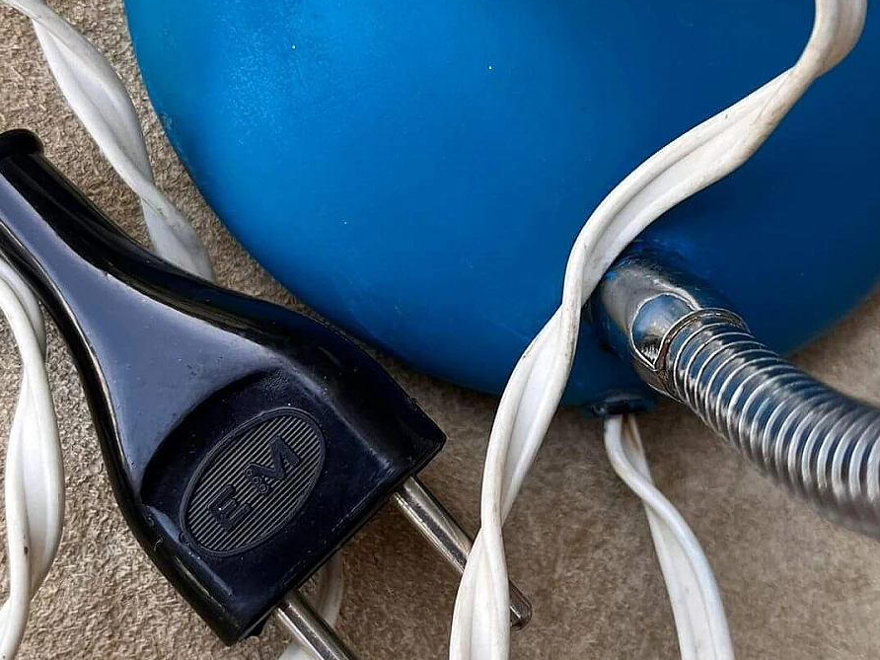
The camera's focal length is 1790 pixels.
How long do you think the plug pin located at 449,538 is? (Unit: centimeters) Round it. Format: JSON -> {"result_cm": 2}
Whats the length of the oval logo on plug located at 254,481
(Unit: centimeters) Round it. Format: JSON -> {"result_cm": 2}
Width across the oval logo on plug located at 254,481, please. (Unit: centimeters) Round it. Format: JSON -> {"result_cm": 1}
